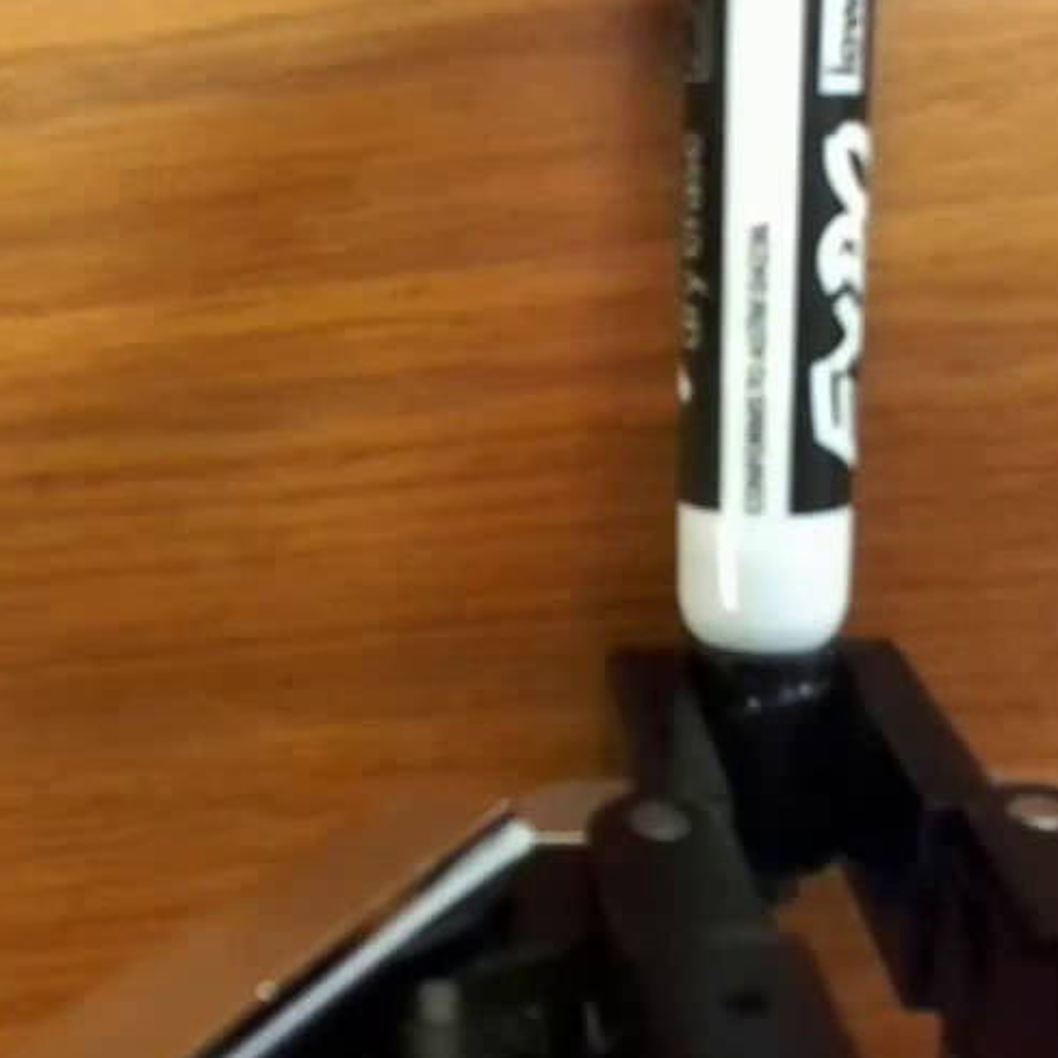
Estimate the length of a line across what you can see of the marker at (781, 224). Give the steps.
True size: about 1.7 cm
Endpoints: (684, 224), (866, 225)
Size in pixels = sqrt((866 - 684)^2 + (225 - 224)^2) = 182 px
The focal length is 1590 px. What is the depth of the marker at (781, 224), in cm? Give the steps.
Depth = focal length * true size / size in pixels = 1590 * 1.7 / 182 = 14.9 cm
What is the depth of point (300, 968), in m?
0.109
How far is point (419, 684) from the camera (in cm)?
18.5
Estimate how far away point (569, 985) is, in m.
0.122
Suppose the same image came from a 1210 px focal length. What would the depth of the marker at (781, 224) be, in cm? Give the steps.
Depth = focal length * true size / size in pixels = 1210 * 1.7 / 182 = 11.3 cm
